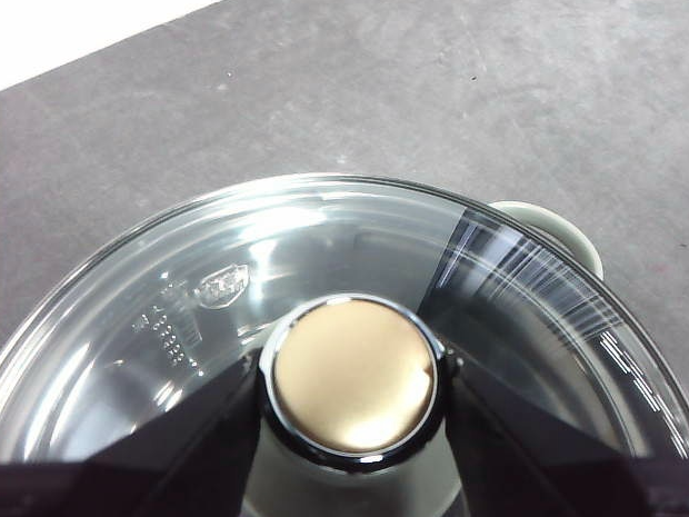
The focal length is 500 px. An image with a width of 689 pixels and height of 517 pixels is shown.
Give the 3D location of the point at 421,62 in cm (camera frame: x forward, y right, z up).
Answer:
(53.6, 8.2, 20.7)

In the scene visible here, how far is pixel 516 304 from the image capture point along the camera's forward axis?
8.68 inches

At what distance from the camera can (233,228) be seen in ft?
0.754

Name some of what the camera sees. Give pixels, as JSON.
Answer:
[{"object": "glass lid", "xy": [212, 284]}]

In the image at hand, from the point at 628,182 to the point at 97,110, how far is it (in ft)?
1.572

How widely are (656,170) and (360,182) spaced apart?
34.5 cm

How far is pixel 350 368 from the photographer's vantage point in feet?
0.376

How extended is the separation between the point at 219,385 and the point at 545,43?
0.589m

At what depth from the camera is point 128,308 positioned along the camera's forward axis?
0.664 ft

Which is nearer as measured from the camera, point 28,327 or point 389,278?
point 28,327

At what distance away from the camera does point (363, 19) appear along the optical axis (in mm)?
578

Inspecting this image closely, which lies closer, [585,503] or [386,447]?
[585,503]

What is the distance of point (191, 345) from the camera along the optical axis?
21.2 centimetres

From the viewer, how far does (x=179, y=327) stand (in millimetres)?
211

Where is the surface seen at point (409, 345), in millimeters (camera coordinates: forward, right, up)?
(118, 15, -20)

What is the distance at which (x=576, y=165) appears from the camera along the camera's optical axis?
17.90 inches

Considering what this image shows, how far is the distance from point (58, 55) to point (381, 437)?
550 mm

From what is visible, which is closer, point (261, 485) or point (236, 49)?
point (261, 485)
